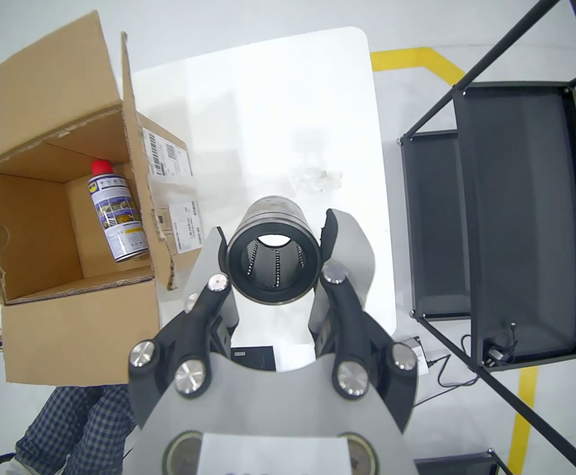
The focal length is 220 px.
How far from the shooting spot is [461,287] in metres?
0.895

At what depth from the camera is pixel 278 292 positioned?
4.44 inches

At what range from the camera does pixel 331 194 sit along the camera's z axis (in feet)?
1.323

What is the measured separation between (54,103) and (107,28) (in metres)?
1.653

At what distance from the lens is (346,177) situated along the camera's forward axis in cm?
39.9

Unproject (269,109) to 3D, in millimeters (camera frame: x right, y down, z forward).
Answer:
(-20, -236, 409)

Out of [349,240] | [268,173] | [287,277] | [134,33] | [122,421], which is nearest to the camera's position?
[349,240]

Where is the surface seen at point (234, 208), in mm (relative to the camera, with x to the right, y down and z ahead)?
(-90, -46, 427)

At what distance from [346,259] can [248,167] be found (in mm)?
366

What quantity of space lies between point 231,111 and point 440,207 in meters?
0.958

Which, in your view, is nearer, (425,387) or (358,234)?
(358,234)

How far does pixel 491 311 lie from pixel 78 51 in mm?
1008

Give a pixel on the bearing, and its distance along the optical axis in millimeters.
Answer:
(270,215), 106 millimeters

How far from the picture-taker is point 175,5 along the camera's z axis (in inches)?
44.80

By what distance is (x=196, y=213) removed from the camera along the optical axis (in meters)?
0.420

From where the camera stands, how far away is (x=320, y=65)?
0.393m

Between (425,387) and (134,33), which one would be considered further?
(134,33)

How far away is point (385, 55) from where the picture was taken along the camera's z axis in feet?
3.294
